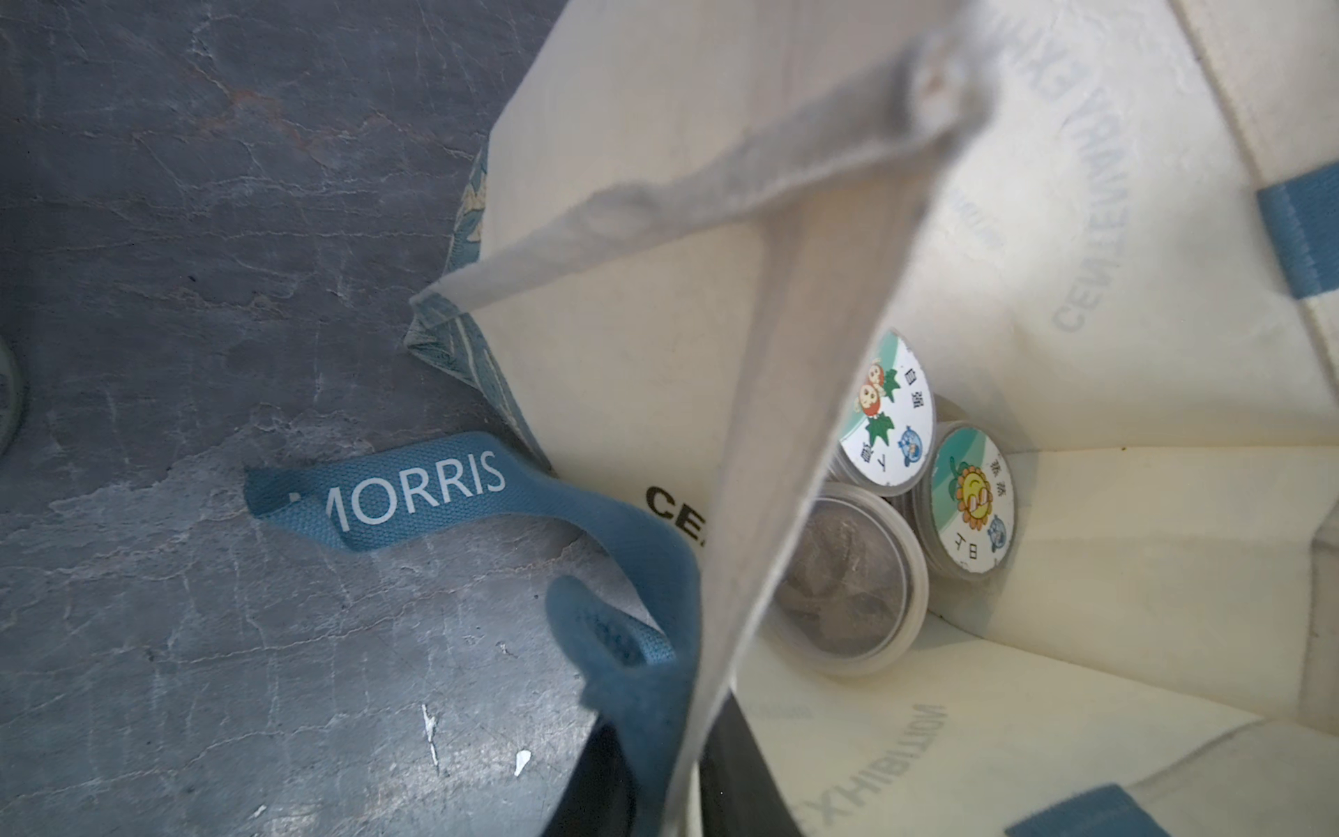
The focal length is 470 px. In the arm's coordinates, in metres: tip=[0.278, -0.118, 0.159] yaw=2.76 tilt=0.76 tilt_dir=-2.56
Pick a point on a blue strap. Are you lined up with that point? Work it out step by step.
Blue strap: pixel (360, 503)
Spot straight below the gripper: (517, 573)
Offset right in the image ≈ -0.067 m
Offset up in the image ≈ 0.032 m
Image right, in the arm's axes = (cos(yaw), sin(yaw)) = (cos(2.76), sin(2.76)) = (-0.928, 0.372)
Image up, in the arm's axes = (-sin(yaw), cos(yaw)) = (-0.372, -0.928)
Move = offset right × image right + offset up × image up = -0.067 × (-0.928, 0.372) + 0.032 × (-0.372, -0.928) = (0.050, -0.055) m
Goal = tip + move = (0.278, -0.118) + (0.050, -0.055) = (0.328, -0.173) m
Length of the move = √(0.050² + (-0.055)²) = 0.074 m
Lined up (within 0.02 m)? 0.074 ≥ 0.02, so no
